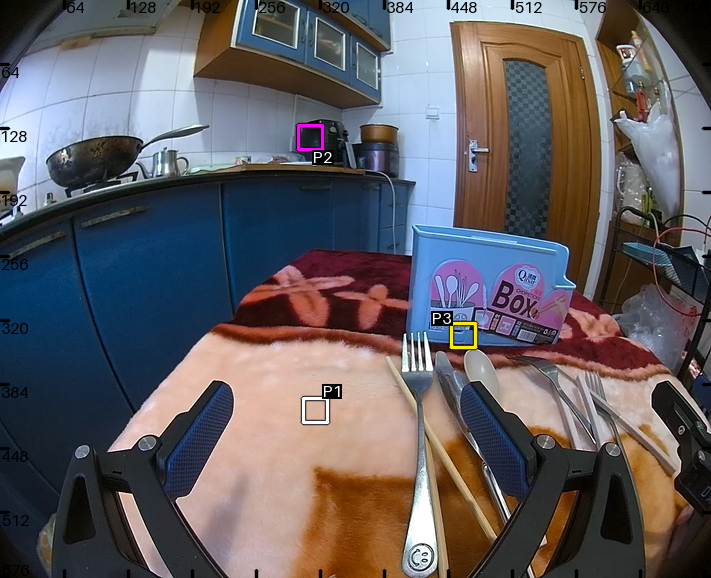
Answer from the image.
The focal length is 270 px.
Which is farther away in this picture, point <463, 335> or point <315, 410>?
point <463, 335>
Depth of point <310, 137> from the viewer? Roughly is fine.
113cm
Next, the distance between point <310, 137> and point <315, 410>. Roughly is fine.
130cm
